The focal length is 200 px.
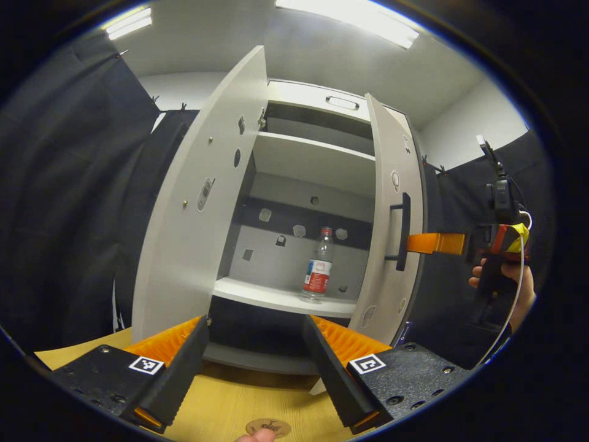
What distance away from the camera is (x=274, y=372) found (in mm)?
346

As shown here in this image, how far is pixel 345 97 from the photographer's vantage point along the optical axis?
1.781ft

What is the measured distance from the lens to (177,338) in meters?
0.088

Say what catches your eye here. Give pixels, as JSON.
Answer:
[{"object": "handle", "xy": [405, 221]}, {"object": "wooden table", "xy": [227, 402]}]

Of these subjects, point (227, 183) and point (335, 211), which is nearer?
point (227, 183)

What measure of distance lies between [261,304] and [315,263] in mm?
181

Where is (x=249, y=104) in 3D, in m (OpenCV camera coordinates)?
(-0.080, -0.276, 0.335)

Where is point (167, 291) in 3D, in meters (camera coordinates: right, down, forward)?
(-0.137, 0.090, 0.170)

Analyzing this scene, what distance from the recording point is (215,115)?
0.205 m

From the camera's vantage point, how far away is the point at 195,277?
10.05 inches

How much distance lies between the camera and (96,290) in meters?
0.477

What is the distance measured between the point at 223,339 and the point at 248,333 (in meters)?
0.111

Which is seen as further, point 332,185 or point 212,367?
point 332,185

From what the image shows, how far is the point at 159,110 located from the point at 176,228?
1322mm

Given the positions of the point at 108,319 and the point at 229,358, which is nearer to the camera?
the point at 229,358

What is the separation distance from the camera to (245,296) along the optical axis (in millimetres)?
389

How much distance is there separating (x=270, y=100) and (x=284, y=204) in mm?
418

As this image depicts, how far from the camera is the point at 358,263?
71.1cm
